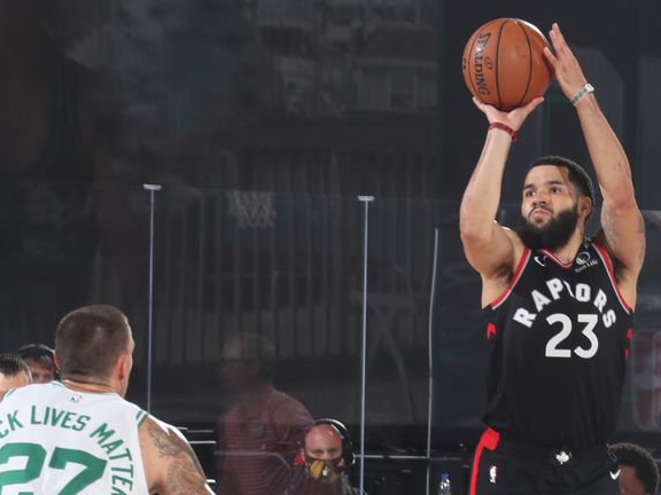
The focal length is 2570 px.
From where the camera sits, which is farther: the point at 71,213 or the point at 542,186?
the point at 71,213

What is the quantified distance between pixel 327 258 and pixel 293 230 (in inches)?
10.3

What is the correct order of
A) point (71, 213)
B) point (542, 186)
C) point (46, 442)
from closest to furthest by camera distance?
point (46, 442) < point (542, 186) < point (71, 213)

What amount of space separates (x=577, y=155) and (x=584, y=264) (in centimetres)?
720

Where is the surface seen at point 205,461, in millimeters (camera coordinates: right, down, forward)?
(-657, 1129, 13574)

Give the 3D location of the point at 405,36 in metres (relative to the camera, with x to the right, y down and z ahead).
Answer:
(0.44, -1.23, 15.00)

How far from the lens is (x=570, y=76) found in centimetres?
832

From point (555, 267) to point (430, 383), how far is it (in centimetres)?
612

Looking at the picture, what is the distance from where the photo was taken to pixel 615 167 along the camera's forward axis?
8.14 m

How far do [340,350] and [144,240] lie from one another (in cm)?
128

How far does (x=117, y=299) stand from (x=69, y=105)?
117 cm

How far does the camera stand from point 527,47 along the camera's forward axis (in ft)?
28.5

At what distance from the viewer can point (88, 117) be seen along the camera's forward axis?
14.1 m

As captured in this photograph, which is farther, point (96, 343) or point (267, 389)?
point (267, 389)

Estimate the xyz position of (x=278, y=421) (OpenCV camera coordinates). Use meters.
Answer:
(-0.28, 0.92, 13.58)

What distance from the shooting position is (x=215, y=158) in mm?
14386

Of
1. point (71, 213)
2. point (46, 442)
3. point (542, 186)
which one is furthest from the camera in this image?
point (71, 213)

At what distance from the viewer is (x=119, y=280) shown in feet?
44.8

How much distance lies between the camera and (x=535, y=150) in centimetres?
1534

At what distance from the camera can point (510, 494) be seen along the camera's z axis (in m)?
8.07

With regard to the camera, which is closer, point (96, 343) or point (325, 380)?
point (96, 343)

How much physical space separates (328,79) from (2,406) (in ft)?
27.9

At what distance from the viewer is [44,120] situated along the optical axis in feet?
45.6
